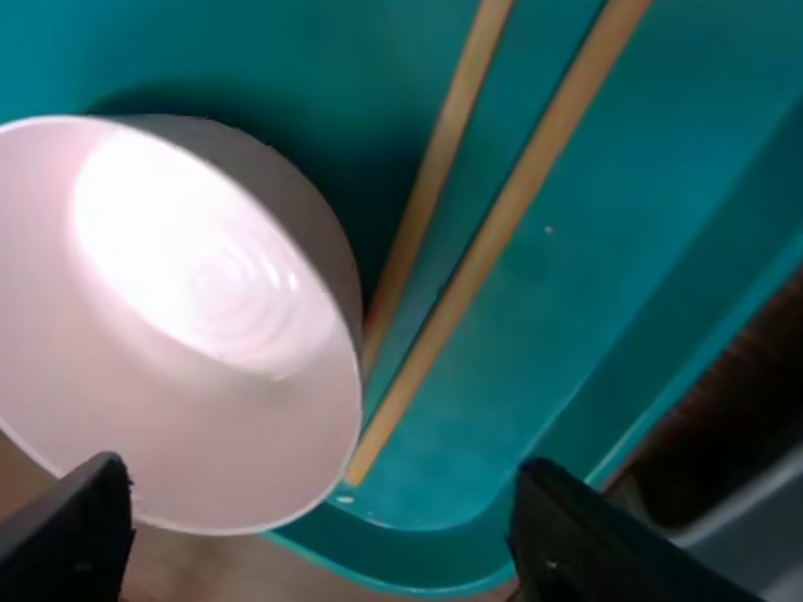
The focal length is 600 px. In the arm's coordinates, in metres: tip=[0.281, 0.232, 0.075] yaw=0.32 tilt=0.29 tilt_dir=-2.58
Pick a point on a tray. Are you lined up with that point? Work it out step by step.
Tray: at (722, 157)
Going straight down, the gripper lands at: (363, 364)
Error right in the image ≈ 0.068 m
Error up in the image ≈ 0.036 m
Image right, in the arm's axes = (cos(yaw), sin(yaw)) = (cos(0.32), sin(0.32)) = (0.949, 0.315)
Image up, in the arm's axes = (-sin(yaw), cos(yaw)) = (-0.315, 0.949)
Move = error right × image right + error up × image up = 0.068 × (0.949, 0.315) + 0.036 × (-0.315, 0.949) = (0.053, 0.056) m
New position = tip + move = (0.281, 0.232) + (0.053, 0.056) = (0.334, 0.288) m
Distance to move = √(0.053² + 0.056²) = 0.077 m
Lined up (within 0.02 m)? 0.077 ≥ 0.02, so no
